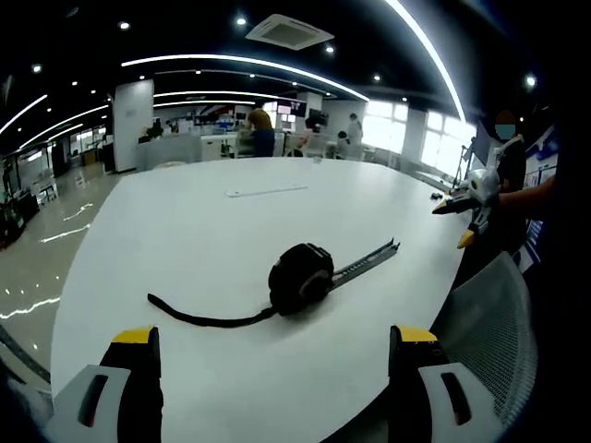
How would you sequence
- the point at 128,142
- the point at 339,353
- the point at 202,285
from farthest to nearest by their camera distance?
the point at 128,142 → the point at 202,285 → the point at 339,353

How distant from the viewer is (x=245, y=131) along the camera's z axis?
287.8 centimetres

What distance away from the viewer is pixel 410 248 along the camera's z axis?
0.417 m

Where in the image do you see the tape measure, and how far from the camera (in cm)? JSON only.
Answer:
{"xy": [300, 278], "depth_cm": 21.3}

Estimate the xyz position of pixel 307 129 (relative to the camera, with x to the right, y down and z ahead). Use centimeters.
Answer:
(39.5, -180.9, 304.3)

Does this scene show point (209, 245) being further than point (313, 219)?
No

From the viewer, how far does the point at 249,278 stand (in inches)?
11.62

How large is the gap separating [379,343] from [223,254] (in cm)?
28.9

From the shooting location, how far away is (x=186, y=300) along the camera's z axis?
0.239m

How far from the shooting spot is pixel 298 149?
10.296 ft

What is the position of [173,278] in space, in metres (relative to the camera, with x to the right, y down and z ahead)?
(-0.174, 0.069, 0.269)

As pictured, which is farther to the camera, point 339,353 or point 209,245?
point 209,245

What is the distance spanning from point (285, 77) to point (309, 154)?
3.447 metres

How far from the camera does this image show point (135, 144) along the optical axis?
140.62 inches

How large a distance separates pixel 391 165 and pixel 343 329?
548.4 centimetres

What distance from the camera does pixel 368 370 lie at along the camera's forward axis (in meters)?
0.174

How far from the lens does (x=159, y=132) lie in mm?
2522

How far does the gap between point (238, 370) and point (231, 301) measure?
101mm
